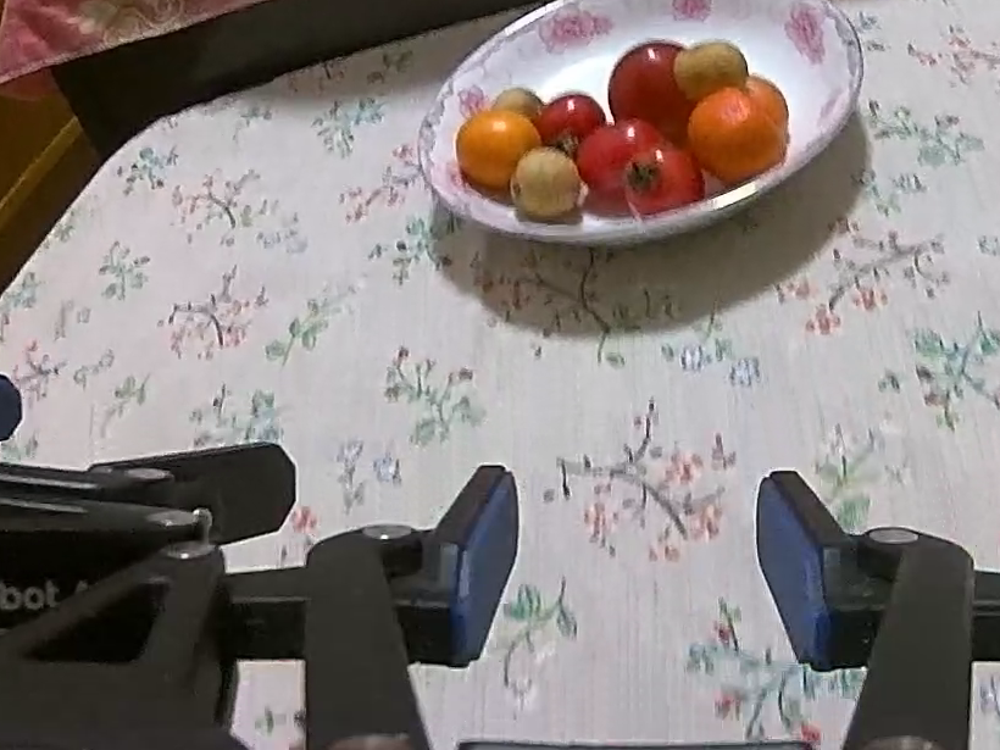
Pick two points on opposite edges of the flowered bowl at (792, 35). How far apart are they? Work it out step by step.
True size ≈ 18.1 cm
Edge pixels: (421, 164), (861, 54)
Apparent size = √((861 - 421)² + (164 - 54)²) = 454 px
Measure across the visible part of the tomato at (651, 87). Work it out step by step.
True size ≈ 3.2 cm
Edge pixels: (643, 119), (663, 42)
Apparent size = √((663 - 643)² + (119 - 42)²) = 80 px
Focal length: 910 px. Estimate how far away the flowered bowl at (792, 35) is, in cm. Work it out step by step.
Depth = focal length × true size / apparent size = 910 × 18.1 / 454 = 36.3 cm
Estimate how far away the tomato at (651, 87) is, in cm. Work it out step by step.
Depth = focal length × true size / apparent size = 910 × 3.2 / 80 = 36.4 cm
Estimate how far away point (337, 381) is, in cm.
32.7
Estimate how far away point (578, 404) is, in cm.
29.6
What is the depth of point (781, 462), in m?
0.262
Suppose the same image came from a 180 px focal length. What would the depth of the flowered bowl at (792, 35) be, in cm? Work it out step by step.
Depth = focal length × true size / apparent size = 180 × 18.1 / 454 = 7.2 cm
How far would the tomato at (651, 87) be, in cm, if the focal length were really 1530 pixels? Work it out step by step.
Depth = focal length × true size / apparent size = 1530 × 3.2 / 80 = 61.2 cm
